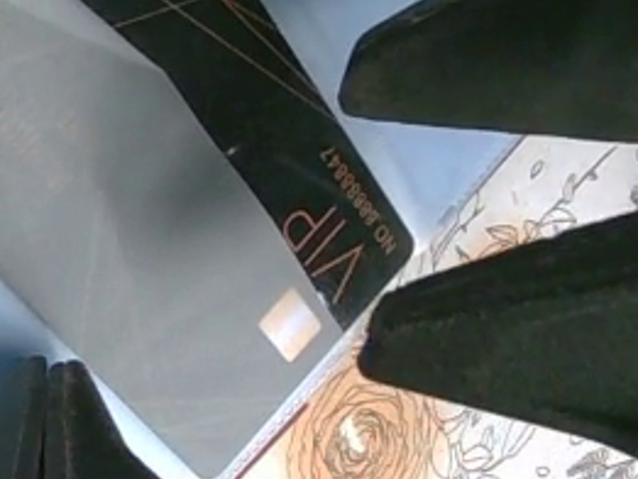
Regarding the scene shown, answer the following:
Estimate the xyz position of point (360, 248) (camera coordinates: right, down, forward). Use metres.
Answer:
(0.006, 0.001, 0.178)

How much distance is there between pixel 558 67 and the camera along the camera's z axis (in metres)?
0.154

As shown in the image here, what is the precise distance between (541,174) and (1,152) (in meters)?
0.126

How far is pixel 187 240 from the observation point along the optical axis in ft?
0.512

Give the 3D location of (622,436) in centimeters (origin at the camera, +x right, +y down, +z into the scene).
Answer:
(3.2, 2.2, 12.8)

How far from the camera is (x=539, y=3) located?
14.5cm

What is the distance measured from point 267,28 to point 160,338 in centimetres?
4.9

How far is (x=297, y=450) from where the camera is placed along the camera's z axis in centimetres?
19.5

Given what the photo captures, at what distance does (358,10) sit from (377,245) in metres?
0.038

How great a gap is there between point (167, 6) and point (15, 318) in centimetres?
4.9

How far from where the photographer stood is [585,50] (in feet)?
0.497

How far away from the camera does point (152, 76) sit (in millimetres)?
148

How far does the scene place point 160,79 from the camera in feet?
0.488

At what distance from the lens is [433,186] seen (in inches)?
7.41

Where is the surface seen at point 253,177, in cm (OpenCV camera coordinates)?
(-1.1, -0.9, 16.2)

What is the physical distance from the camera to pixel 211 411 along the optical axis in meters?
0.166
